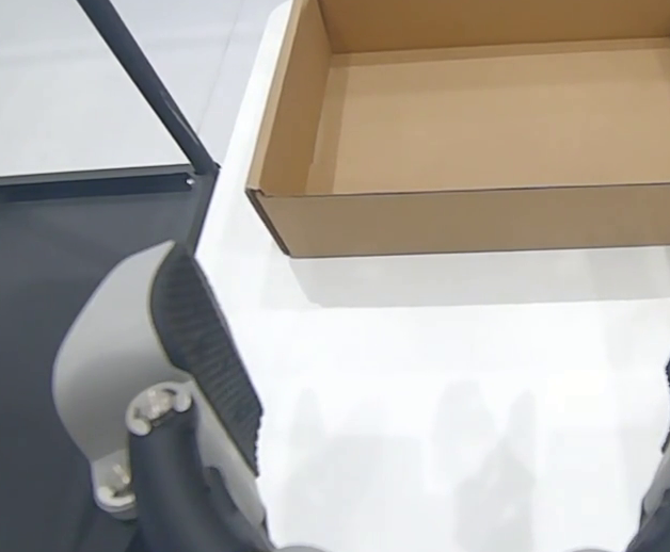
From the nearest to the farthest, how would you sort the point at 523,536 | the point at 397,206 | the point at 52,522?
the point at 523,536 → the point at 397,206 → the point at 52,522

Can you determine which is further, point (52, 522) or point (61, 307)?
point (61, 307)

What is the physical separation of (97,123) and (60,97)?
173 millimetres

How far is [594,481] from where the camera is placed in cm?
23.1

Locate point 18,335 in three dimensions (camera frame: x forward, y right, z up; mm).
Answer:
(602, -342, -64)

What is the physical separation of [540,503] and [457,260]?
0.462ft

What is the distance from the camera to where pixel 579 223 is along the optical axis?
0.878 feet

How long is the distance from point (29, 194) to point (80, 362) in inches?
28.29

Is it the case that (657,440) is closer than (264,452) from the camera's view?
Yes

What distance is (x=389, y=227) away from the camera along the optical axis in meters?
0.291

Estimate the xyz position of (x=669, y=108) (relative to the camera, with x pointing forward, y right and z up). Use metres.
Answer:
(0.337, 0.244, 0.124)

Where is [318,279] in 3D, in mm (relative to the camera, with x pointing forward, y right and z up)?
(321, -10, -2)

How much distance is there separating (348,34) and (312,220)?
20.1 cm

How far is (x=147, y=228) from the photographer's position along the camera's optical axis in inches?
25.15

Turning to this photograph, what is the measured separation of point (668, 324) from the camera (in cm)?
25.7

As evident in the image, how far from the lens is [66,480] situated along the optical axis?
1.629 feet

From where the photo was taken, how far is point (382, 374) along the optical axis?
0.925 feet

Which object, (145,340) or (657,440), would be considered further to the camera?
(657,440)

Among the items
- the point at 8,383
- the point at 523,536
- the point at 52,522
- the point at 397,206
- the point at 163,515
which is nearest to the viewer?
the point at 163,515

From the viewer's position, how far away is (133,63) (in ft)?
1.694

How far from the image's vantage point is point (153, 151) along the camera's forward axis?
121.2cm

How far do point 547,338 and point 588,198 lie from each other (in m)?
0.079

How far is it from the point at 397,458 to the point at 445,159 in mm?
205
